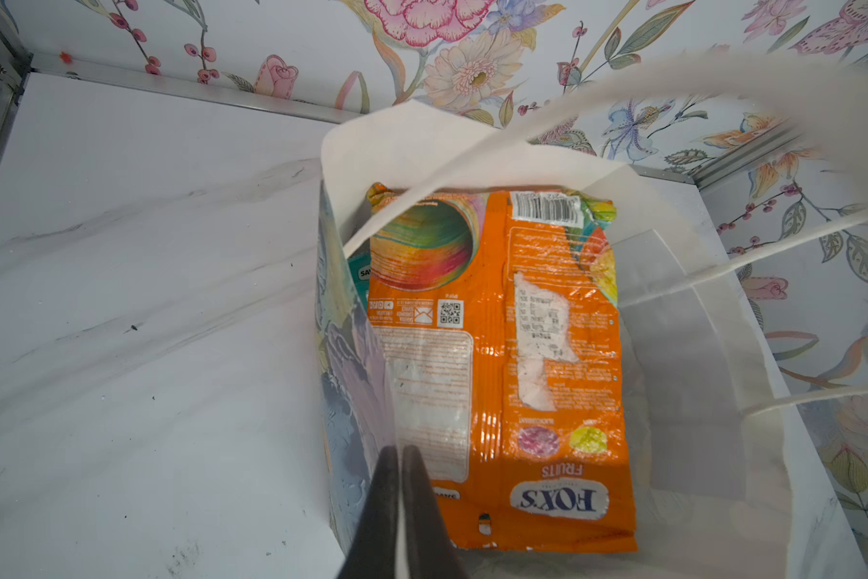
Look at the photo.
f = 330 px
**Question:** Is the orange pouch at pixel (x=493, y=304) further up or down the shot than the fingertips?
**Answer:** Up.

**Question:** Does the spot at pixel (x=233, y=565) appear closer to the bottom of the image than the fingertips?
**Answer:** Yes.

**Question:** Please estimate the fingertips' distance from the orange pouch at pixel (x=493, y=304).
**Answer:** Approx. 82mm.

